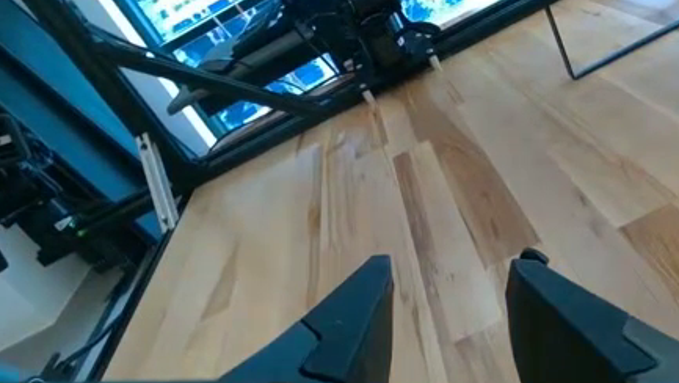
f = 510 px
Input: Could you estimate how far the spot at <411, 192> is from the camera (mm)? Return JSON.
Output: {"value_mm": 470}
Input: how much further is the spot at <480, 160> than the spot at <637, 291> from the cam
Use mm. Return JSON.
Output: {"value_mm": 186}
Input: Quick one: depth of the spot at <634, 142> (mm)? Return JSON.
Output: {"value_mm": 363}
